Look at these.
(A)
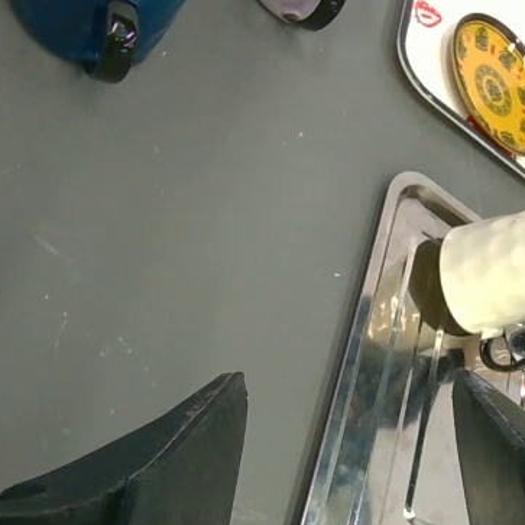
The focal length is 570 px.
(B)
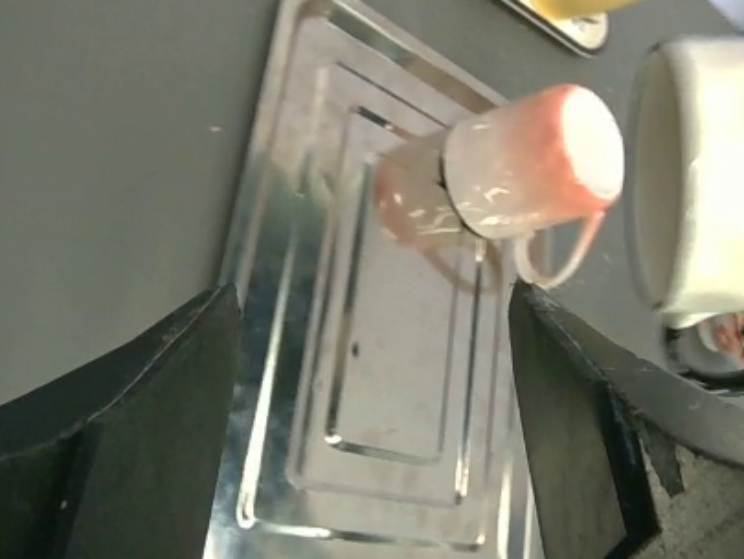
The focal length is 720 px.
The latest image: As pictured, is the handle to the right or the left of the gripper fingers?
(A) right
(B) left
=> (A)
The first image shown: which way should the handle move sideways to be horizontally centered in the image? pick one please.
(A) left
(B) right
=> (B)
